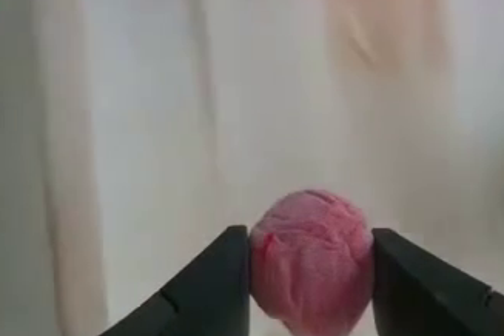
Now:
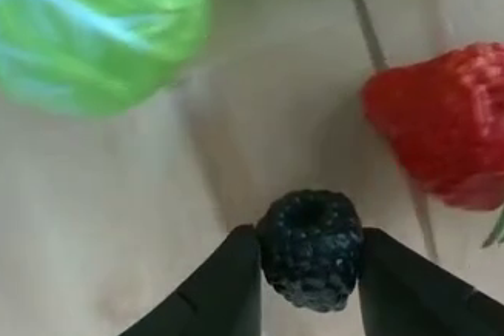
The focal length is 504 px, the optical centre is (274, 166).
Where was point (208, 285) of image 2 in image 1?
on the gripper
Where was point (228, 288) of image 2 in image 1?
on the gripper
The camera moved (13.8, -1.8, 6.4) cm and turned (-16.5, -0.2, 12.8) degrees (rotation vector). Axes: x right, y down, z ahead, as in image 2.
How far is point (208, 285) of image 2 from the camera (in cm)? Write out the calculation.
Same point in image 1: it moves with the camera, so can't triangulate
Depth by eye: about 7.7 cm
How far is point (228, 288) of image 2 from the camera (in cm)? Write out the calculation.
Same point in image 1: it moves with the camera, so can't triangulate
Depth by eye: about 7.5 cm
